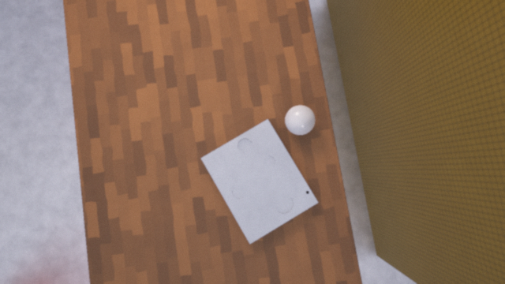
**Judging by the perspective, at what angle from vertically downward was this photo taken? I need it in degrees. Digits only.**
6

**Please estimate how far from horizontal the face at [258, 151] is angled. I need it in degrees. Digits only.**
0

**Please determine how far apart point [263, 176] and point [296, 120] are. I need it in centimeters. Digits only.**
14

